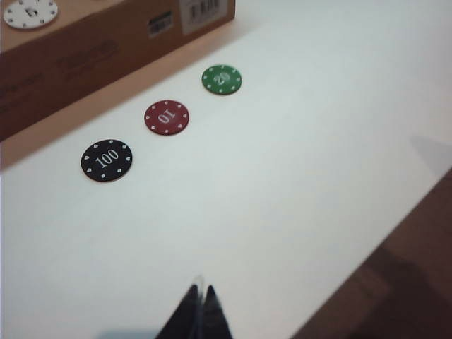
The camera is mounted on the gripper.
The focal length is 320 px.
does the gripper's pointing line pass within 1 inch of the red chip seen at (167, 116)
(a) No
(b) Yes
(a)
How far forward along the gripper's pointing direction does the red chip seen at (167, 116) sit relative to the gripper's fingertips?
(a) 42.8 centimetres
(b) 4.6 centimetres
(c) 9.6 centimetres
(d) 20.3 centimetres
(d)
